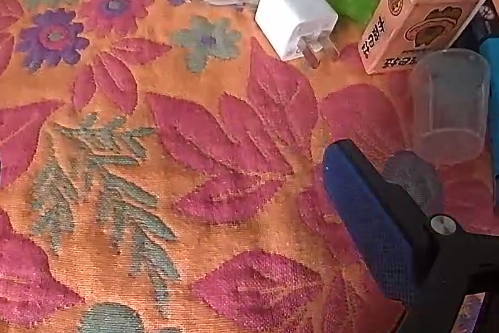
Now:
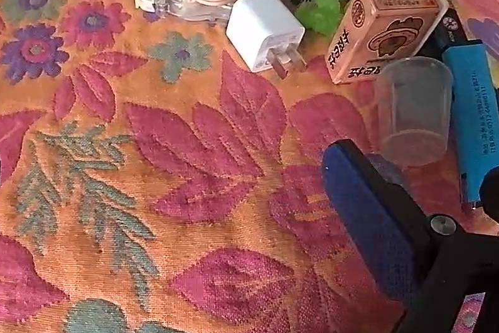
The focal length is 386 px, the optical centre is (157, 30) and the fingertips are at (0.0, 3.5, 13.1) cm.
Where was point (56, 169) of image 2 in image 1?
[74, 164]
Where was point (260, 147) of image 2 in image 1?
[290, 142]
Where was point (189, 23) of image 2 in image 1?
[216, 8]
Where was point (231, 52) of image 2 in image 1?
[260, 39]
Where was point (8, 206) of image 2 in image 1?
[23, 202]
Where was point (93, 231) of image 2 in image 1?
[111, 231]
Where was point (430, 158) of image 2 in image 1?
[463, 156]
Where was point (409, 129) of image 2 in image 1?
[444, 126]
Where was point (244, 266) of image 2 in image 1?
[269, 271]
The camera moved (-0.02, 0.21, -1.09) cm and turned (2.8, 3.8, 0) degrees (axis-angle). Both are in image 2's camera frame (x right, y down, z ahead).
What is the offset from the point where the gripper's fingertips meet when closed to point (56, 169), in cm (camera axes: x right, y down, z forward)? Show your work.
In image 1: (74, 164)
Lens distortion: too large to triangulate
Depth by eye: about 15.1 cm
Right of the camera: about -4.2 cm
Down from the camera: about 5.8 cm
From the fingertips = (right, down, depth) - fingertips = (-4.2, 5.8, 15.1) - (0.0, 3.5, 13.1) = (-4.2, 2.3, 2.0) cm
Between the fingers? no
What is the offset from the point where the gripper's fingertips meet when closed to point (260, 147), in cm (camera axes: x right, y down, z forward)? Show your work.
In image 1: (290, 142)
Lens distortion: too large to triangulate
Depth by eye: about 15.5 cm
Right of the camera: about 4.4 cm
Down from the camera: about 5.0 cm
From the fingertips = (right, down, depth) - fingertips = (4.4, 5.0, 15.5) - (0.0, 3.5, 13.1) = (4.4, 1.5, 2.4) cm
Between the fingers? no
